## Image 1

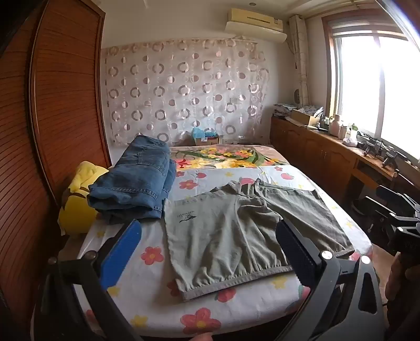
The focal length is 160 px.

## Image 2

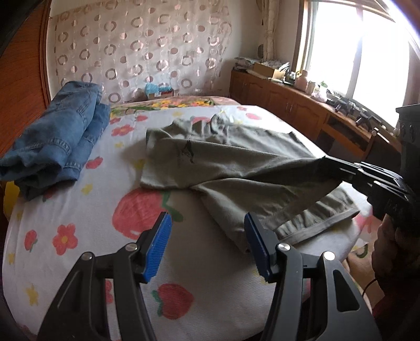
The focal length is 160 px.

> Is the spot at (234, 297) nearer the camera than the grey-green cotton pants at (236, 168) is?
Yes.
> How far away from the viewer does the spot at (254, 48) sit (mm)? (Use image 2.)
1744 mm.
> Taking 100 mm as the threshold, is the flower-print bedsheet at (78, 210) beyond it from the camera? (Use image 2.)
Yes.
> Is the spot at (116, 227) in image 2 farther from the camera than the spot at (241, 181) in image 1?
No.
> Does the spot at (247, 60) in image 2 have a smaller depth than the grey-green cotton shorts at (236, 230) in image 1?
No.
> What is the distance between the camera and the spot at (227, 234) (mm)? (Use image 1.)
300 mm.
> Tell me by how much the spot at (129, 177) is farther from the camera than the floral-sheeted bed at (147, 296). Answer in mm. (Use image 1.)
147 mm.
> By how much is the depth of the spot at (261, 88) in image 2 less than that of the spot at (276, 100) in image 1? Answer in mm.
521 mm.
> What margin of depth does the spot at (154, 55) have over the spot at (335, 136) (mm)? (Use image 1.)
253 mm.
